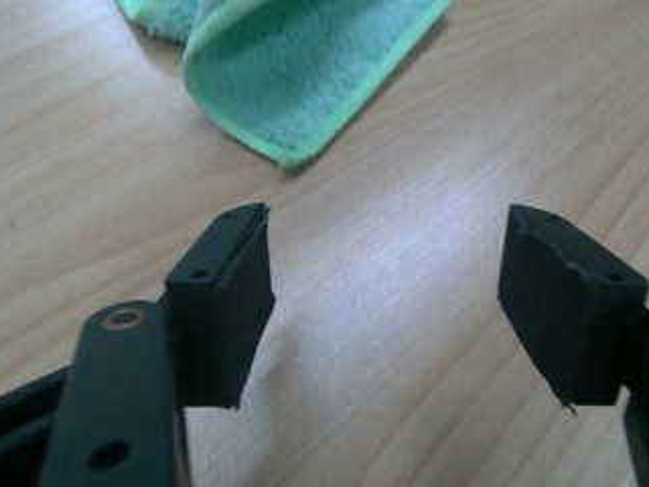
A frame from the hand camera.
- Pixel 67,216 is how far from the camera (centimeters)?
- 15.6 cm
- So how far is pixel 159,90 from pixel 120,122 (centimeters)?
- 2.1 cm
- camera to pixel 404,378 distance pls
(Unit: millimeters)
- 128 mm
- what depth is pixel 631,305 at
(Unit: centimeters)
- 7.0 cm
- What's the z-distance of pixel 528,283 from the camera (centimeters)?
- 9.1 cm
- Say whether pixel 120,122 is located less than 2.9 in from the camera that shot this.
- no
